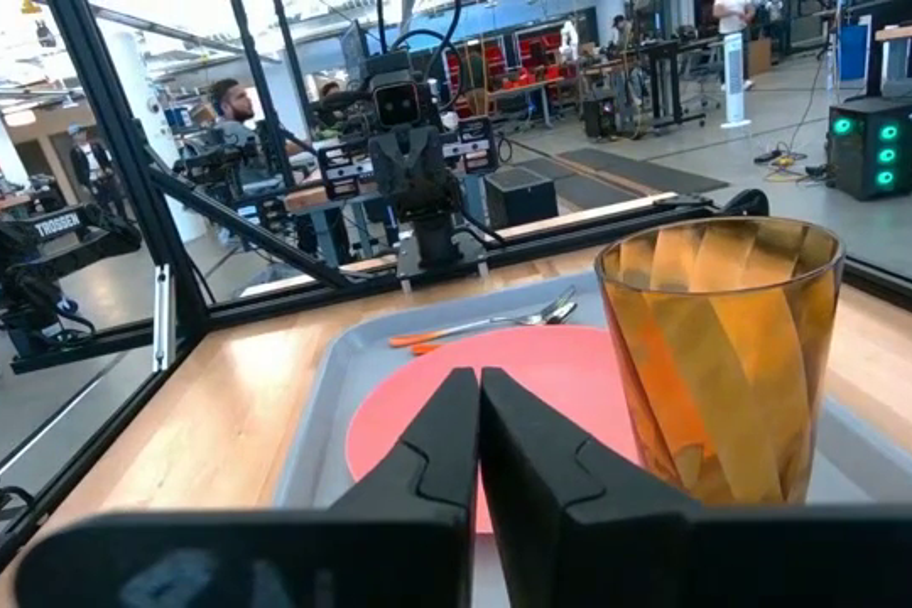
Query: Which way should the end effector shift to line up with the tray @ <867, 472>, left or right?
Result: right
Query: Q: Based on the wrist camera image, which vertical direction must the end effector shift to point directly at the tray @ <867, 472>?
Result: down
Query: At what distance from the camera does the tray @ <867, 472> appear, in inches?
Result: 11.3
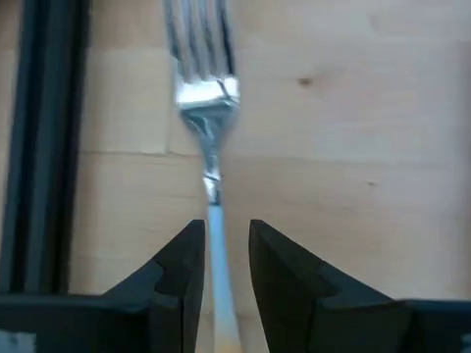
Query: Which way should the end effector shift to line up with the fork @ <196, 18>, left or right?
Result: left
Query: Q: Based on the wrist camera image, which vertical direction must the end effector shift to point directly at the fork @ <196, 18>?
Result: up
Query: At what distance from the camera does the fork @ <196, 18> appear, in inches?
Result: 5.5
